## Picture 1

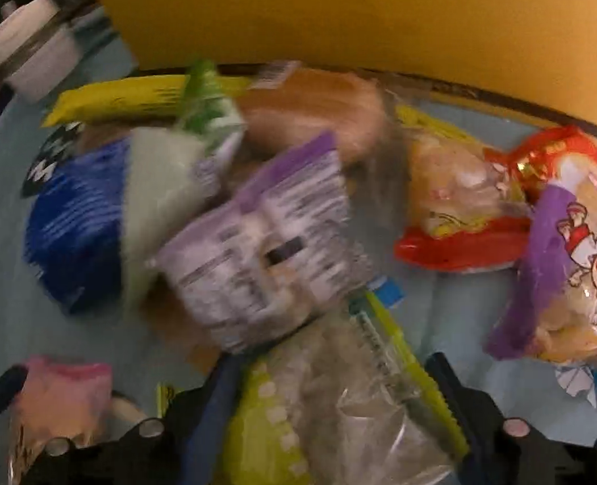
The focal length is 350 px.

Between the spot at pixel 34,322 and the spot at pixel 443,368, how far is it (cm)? The spot at pixel 443,368 and the spot at pixel 34,322 sit about 22.2 centimeters from each other.
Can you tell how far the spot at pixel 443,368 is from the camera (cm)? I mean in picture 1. From the lens, the spot at pixel 443,368 is about 8.7 centimeters away.
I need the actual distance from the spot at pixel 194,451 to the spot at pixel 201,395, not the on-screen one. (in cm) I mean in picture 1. The direct distance between the spot at pixel 194,451 and the spot at pixel 201,395 works out to 1.9 centimeters.
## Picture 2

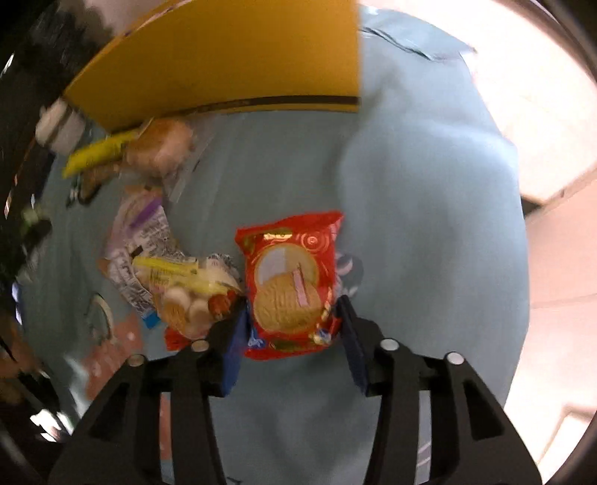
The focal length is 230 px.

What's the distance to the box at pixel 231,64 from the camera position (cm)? The estimated depth of the box at pixel 231,64 from the camera is 11.8 centimeters.
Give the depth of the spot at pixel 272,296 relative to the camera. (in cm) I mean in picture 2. The distance between the camera and the spot at pixel 272,296 comes out to 10.0 centimeters.
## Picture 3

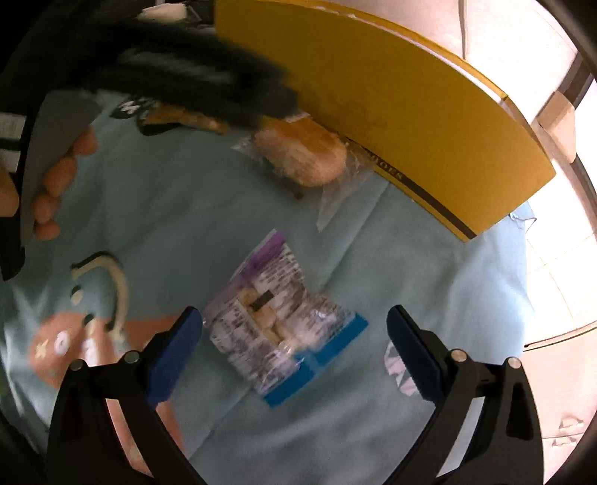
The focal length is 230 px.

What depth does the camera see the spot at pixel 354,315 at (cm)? Seen from the camera, the spot at pixel 354,315 lies at a depth of 11.3 centimeters.
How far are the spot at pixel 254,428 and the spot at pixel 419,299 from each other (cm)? The estimated distance from the spot at pixel 419,299 to the spot at pixel 254,428 is 13.7 centimeters.
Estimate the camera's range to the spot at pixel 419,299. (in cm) The distance from the camera to the spot at pixel 419,299 is 14.3 centimeters.
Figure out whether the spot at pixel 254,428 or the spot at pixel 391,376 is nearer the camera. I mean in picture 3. In the depth comparison of the spot at pixel 391,376 and the spot at pixel 254,428, the closer one is the spot at pixel 254,428.
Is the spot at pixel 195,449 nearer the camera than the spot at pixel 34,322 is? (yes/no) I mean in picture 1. Yes
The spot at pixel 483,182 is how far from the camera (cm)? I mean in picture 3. The photo places the spot at pixel 483,182 at a depth of 12.3 centimeters.
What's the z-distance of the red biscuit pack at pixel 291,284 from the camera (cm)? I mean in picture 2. The red biscuit pack at pixel 291,284 has a depth from the camera of 10.1 centimeters.
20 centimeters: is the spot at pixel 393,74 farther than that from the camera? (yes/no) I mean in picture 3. No
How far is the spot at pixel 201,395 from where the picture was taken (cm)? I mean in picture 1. Measured from the camera, the spot at pixel 201,395 is 8.6 centimeters away.
